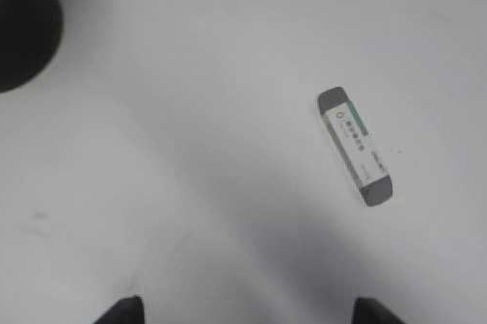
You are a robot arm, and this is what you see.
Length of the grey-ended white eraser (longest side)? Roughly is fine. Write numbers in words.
Seven centimetres.
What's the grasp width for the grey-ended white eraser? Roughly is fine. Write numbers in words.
Two centimetres.
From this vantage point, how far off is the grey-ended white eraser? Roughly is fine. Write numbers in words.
Twenty-five centimetres.
